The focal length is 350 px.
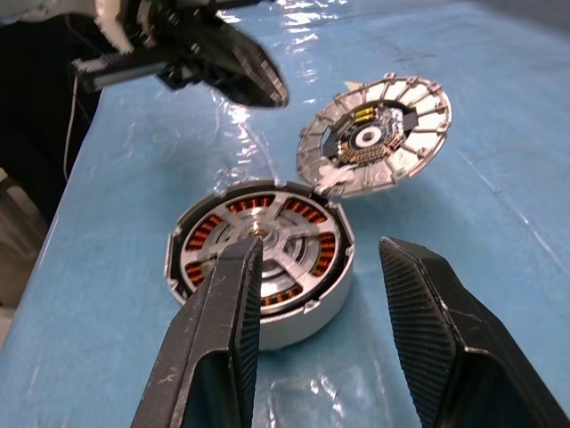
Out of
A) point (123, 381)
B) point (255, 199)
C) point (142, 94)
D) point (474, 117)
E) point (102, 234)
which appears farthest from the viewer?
point (142, 94)

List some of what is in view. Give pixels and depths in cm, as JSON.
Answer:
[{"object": "spoked rotor", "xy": [282, 234], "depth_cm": 17.7}]

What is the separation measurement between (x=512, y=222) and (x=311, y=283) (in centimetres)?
14.0

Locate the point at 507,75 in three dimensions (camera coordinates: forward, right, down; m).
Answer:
(0.347, 0.222, -0.141)

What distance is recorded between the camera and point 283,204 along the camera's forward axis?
0.643ft

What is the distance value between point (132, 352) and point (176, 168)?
0.15m

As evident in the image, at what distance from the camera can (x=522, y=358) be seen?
0.202 feet

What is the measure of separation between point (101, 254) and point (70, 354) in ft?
0.21

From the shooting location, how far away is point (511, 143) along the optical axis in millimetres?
267

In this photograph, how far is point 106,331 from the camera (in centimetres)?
18.5

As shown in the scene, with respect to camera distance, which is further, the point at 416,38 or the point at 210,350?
the point at 416,38

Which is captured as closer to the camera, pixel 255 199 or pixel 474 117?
pixel 255 199

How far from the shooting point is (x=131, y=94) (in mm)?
393

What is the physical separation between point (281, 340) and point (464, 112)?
0.859ft

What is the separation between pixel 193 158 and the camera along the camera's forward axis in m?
0.29

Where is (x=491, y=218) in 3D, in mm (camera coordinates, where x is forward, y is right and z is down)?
(215, 127, 0)

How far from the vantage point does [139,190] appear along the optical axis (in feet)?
0.87

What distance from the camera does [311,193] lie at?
0.651ft
